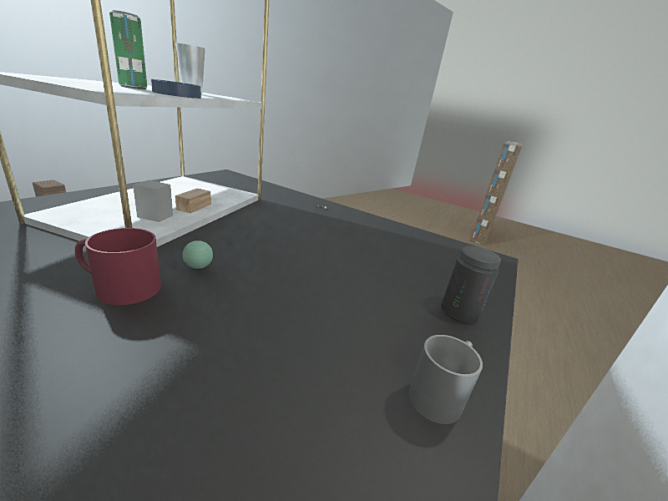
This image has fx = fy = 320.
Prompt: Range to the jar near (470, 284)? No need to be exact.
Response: Roughly 0.54m from the viewpoint.

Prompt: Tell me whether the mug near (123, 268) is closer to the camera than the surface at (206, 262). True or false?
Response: True.

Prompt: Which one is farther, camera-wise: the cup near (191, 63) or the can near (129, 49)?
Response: I'd go with the cup.

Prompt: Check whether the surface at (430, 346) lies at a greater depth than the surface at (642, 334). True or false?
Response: False.

